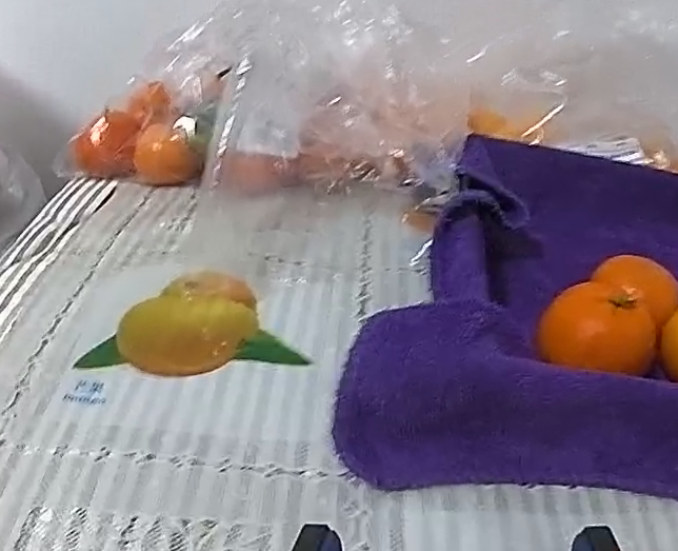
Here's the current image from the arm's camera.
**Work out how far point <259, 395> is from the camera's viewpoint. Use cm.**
21.8

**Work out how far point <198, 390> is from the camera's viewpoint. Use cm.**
21.9

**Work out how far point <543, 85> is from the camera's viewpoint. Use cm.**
37.1

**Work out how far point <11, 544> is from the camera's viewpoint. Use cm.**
15.9

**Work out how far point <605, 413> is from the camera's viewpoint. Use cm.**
17.4

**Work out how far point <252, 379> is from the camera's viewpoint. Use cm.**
22.5

